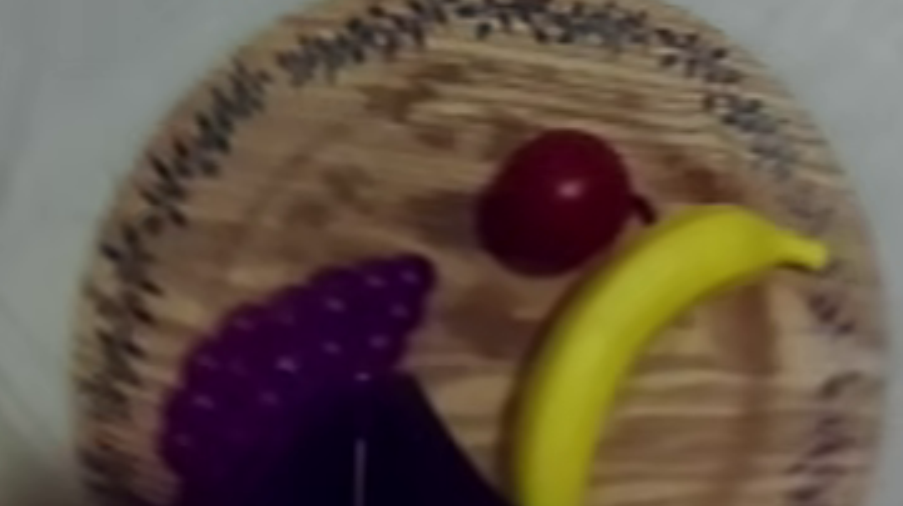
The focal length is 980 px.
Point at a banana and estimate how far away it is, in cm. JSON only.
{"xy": [706, 251], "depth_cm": 33.9}
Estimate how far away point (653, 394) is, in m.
0.362
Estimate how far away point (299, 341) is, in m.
0.338
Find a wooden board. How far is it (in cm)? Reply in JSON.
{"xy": [319, 161], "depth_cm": 39.9}
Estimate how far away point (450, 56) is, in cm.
39.7
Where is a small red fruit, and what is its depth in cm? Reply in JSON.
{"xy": [558, 204], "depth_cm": 34.1}
